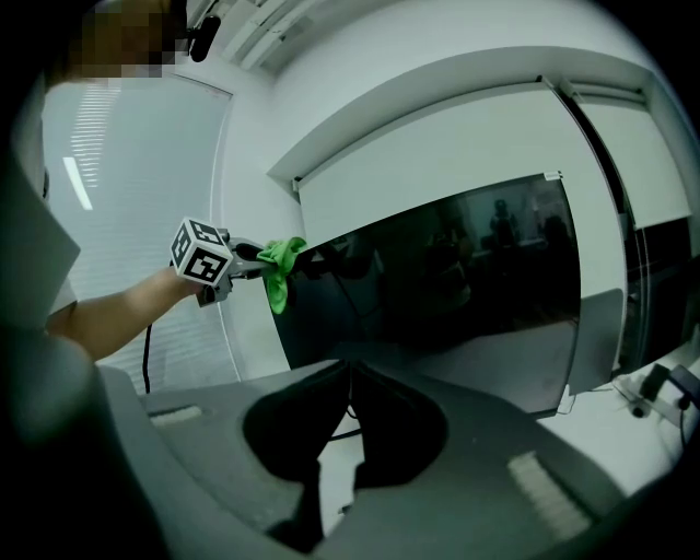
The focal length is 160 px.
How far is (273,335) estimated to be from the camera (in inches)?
24.94

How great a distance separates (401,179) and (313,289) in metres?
0.498

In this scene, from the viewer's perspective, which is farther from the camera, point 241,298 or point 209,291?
point 241,298

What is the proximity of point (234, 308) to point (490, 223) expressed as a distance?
727 mm

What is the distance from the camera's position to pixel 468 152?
0.392 m

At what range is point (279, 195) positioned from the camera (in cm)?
78.4

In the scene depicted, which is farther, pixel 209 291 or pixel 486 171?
pixel 486 171

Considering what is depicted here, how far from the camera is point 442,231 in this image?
0.185m

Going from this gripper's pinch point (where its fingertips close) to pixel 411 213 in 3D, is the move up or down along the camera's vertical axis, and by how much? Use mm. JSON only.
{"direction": "up", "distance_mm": 137}

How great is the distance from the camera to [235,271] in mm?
256

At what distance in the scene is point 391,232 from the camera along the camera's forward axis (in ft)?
0.719

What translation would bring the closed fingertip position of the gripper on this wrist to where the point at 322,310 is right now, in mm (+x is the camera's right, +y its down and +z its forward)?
(-52, 10, 210)

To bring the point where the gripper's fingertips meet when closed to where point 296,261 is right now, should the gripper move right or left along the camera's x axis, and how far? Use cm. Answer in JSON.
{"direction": "left", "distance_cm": 10.7}

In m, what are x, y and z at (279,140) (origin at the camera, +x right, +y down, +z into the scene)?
(-0.379, -0.717, 0.670)

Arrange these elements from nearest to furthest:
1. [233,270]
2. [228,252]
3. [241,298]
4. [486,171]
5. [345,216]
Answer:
[228,252], [233,270], [486,171], [241,298], [345,216]

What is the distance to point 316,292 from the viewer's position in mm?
315

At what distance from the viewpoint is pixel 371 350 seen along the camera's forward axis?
10.70 inches

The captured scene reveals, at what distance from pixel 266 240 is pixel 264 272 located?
0.450m

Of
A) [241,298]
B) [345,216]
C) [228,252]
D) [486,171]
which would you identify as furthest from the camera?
[345,216]

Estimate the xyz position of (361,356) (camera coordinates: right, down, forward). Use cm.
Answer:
(1.7, 14.3, 28.5)

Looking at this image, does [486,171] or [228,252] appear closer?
[228,252]

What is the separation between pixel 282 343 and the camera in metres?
0.442

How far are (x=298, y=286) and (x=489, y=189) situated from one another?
361 millimetres

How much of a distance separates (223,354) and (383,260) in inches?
25.31

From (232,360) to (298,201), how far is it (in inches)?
33.77

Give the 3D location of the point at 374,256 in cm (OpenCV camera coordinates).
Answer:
(3.3, -3.1, 23.8)

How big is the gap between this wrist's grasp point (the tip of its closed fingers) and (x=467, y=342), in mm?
186
